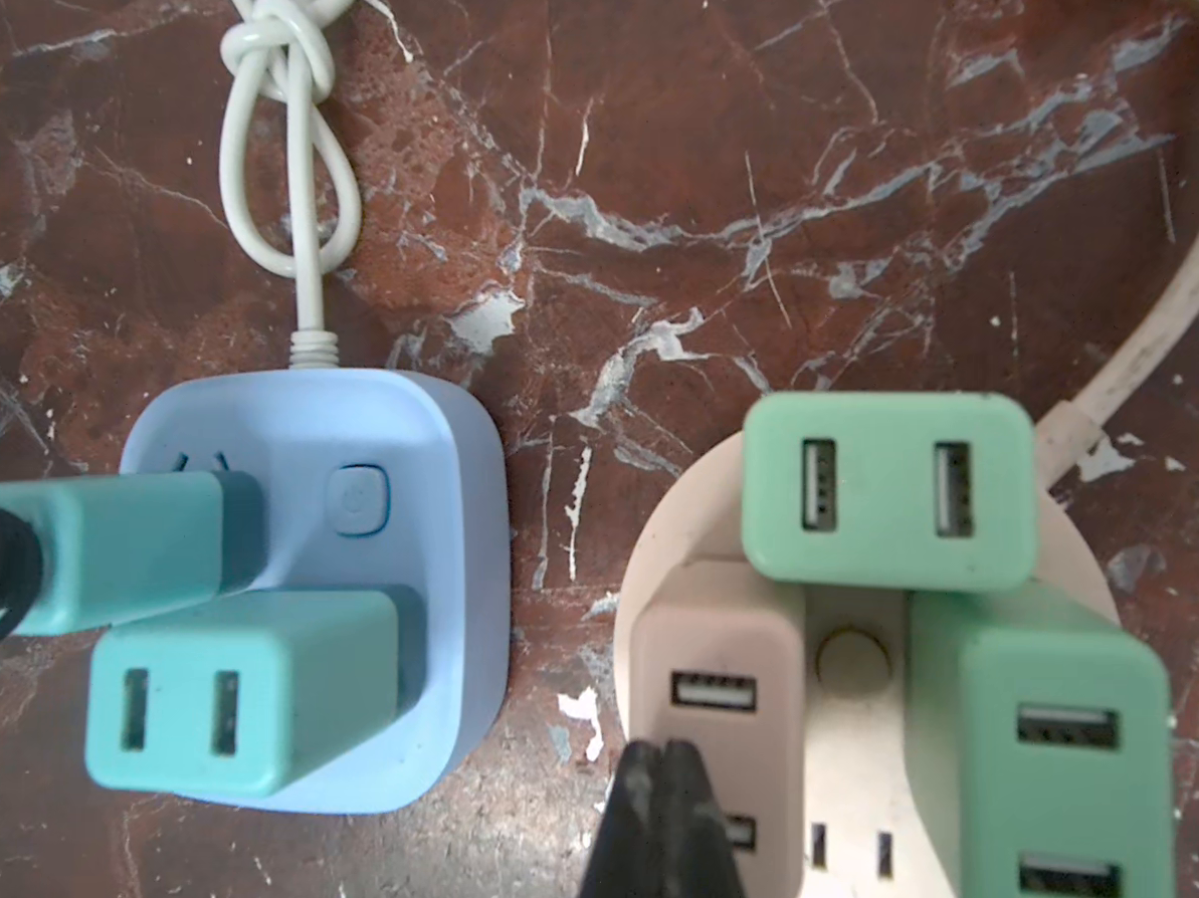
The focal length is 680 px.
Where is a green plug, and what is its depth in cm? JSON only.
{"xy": [887, 482], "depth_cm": 9.6}
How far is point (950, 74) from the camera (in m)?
0.169
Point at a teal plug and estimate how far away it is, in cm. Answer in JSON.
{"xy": [237, 691], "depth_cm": 11.4}
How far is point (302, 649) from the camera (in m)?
0.115
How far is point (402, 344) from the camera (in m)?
0.195
